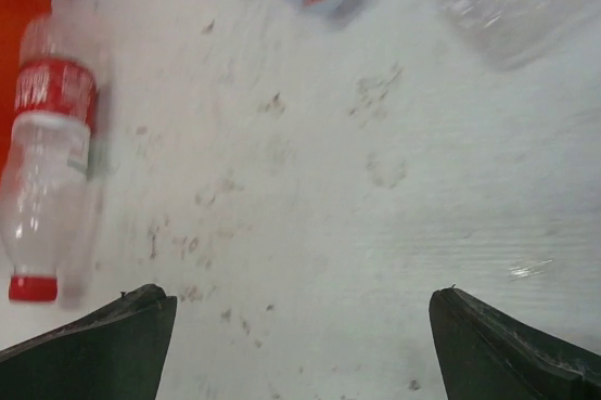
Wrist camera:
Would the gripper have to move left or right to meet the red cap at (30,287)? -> left
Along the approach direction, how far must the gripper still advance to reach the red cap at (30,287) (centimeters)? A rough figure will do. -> 11 centimeters
